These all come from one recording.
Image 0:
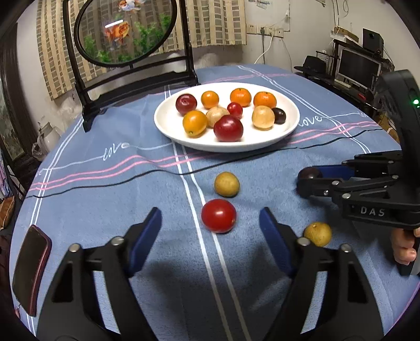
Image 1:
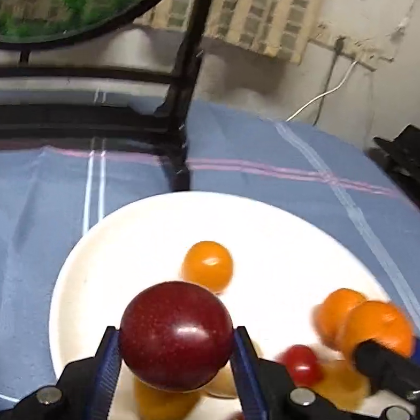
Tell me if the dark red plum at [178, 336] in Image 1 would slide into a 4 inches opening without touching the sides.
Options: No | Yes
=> Yes
